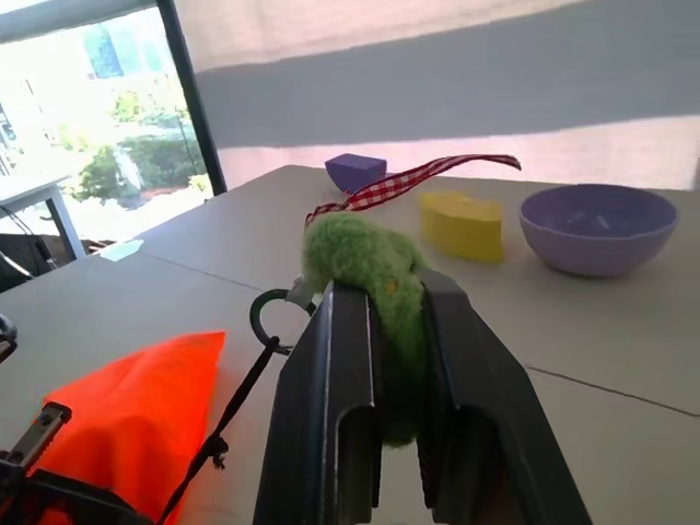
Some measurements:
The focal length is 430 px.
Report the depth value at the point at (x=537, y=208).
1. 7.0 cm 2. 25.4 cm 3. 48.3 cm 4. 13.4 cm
3.

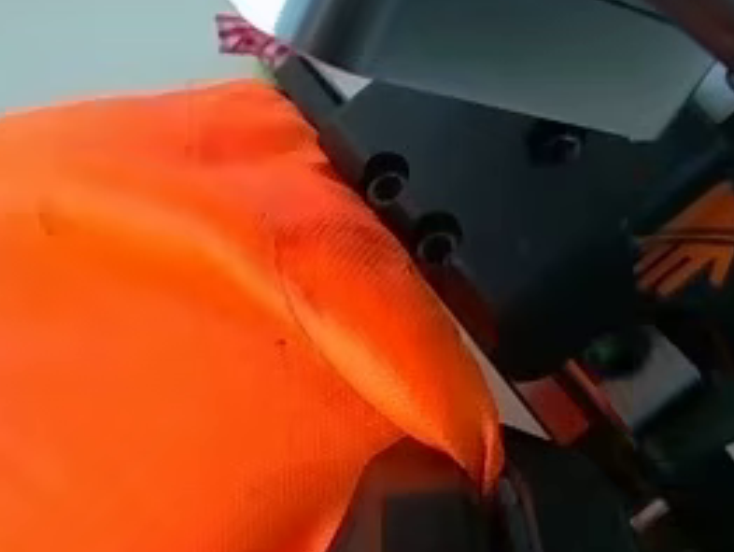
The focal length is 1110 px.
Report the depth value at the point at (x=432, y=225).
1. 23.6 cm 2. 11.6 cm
2.

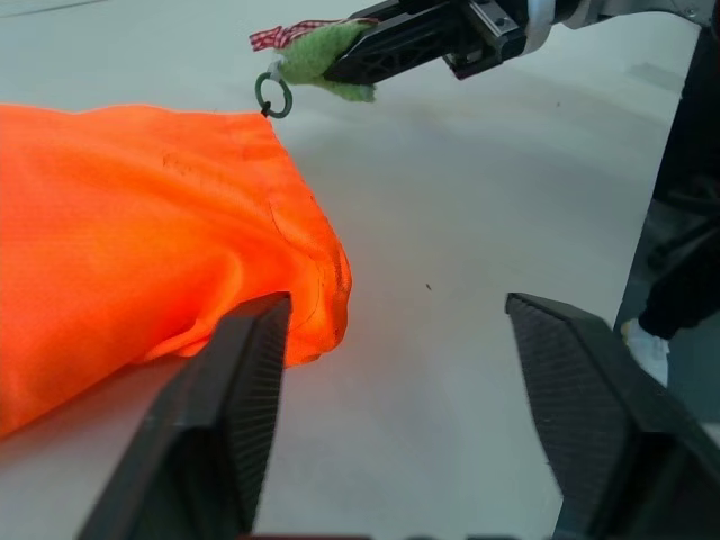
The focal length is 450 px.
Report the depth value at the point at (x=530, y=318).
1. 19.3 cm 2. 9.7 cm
2.

